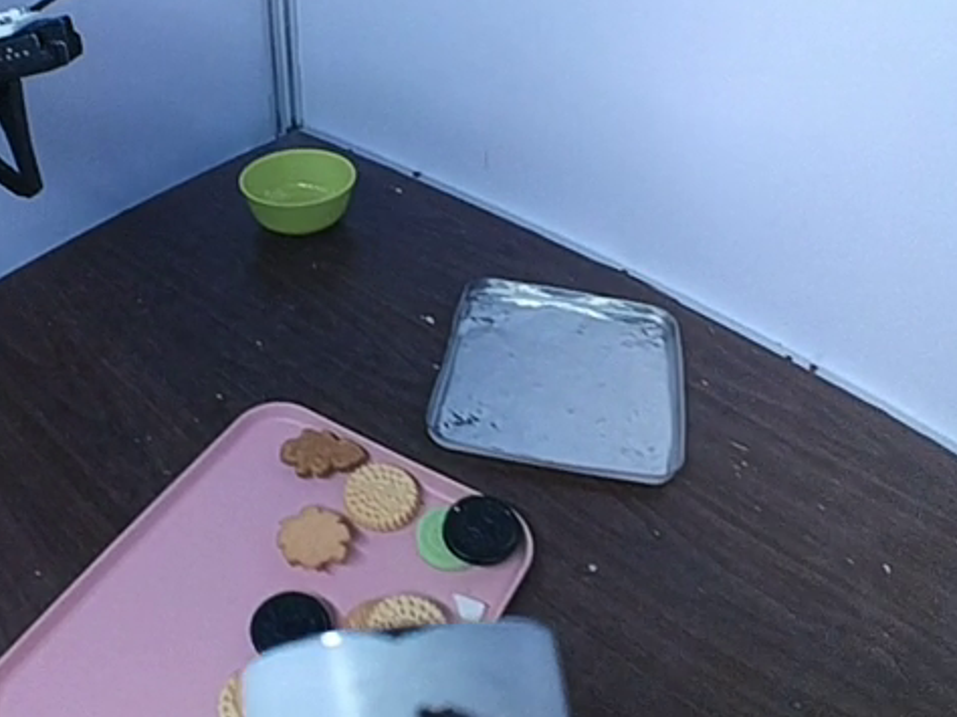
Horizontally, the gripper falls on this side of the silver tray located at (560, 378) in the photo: left
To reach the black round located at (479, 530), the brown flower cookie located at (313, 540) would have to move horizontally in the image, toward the right.
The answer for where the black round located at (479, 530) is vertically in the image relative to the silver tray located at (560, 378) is down.
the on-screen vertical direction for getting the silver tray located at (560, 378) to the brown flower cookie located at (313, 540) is down
